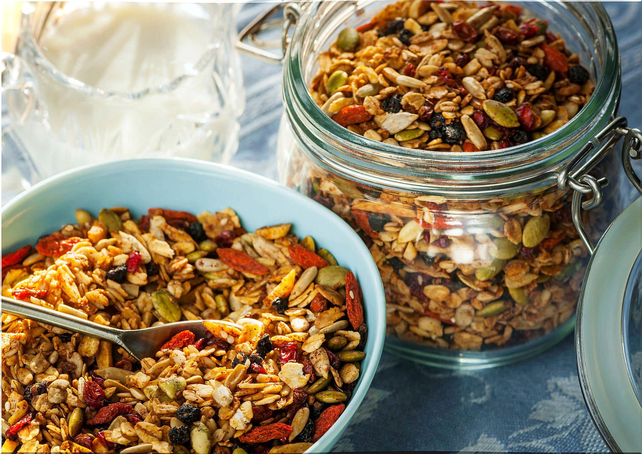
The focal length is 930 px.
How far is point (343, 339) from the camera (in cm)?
27.2
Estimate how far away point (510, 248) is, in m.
0.28
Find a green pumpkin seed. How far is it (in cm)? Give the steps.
Position in the image: (500, 113)
Opposite edges: (483, 102), (519, 125)
Span in pixels = sqrt((519 - 483)^2 + (125 - 102)^2) = 43 px
True span: about 1.3 cm
Distance from the camera = focal length * true span / span in pixels = 930 * 1.3 / 43 = 28.1 cm
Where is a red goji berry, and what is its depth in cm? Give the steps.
Position in the image: (353, 300)
Opposite edges: (350, 271), (357, 329)
Span in pixels = sqrt((357 - 350)^2 + (329 - 271)^2) = 58 px
True span: about 1.7 cm
Distance from the camera = focal length * true span / span in pixels = 930 * 1.7 / 58 = 27.3 cm
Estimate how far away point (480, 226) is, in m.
0.28
